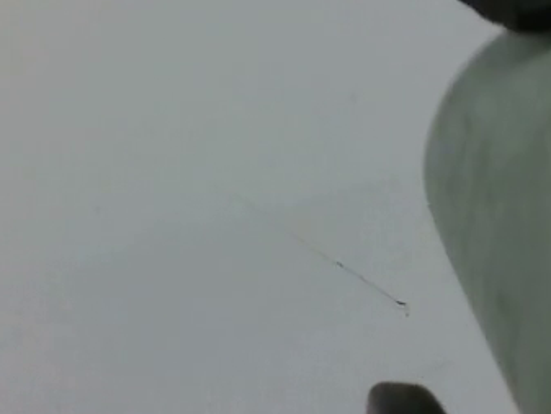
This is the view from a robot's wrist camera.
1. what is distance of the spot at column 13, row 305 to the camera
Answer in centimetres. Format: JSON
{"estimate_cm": 48.9}
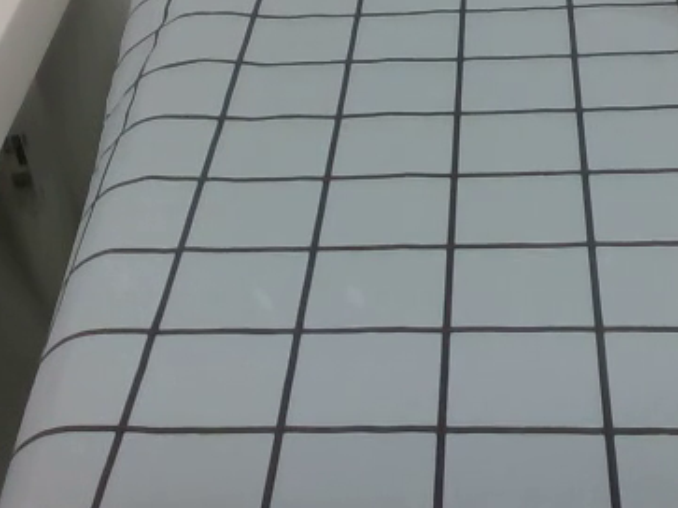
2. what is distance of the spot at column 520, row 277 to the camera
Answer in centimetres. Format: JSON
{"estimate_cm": 38.8}
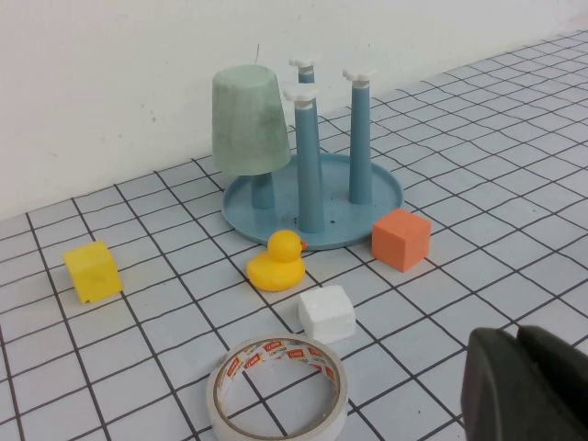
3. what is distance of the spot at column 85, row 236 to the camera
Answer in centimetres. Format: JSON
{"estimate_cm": 58.5}
